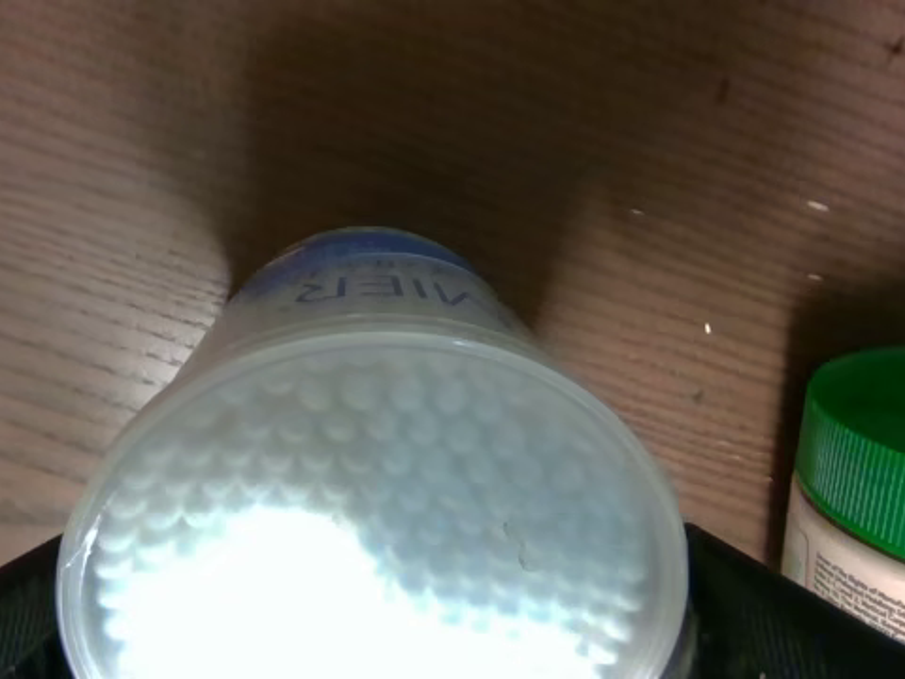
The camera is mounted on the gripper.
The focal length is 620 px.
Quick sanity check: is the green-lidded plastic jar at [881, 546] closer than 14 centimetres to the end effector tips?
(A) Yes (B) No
A

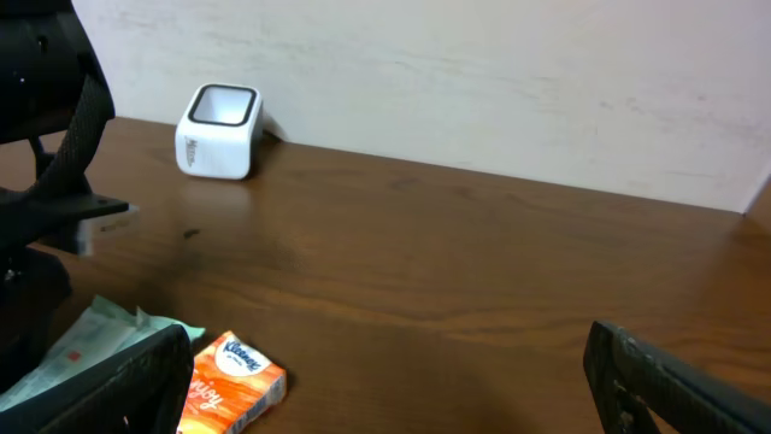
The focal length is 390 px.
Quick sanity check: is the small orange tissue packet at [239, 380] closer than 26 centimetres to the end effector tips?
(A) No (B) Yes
B

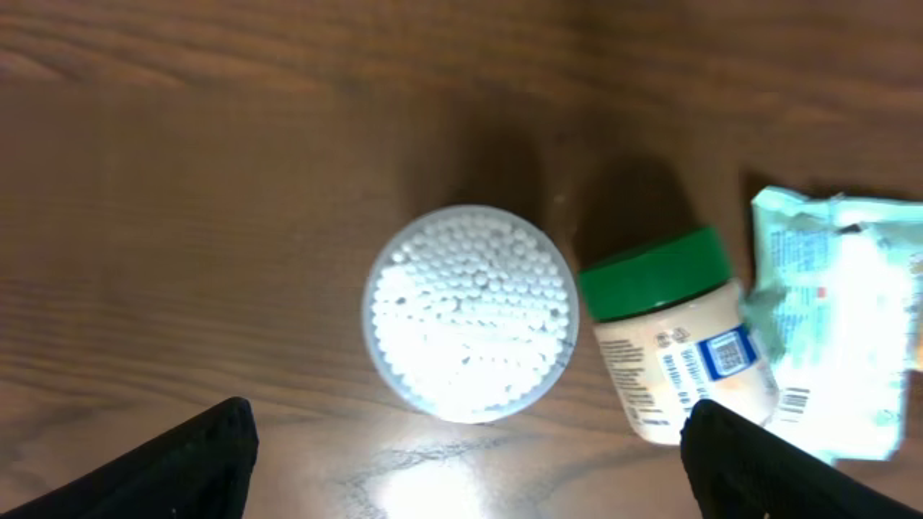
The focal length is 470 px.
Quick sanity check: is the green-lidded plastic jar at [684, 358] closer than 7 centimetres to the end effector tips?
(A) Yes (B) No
B

